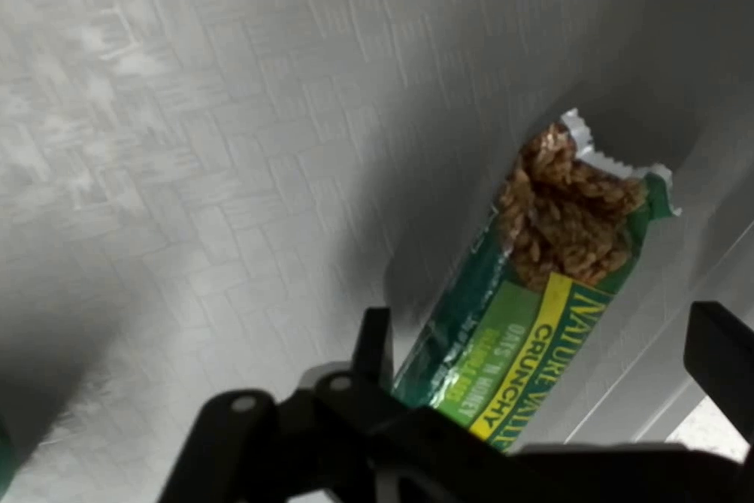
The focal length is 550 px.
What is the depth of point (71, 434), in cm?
17.0
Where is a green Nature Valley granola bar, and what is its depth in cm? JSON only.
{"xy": [556, 246], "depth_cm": 13.9}
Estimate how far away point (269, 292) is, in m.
0.16
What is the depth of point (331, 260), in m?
0.16
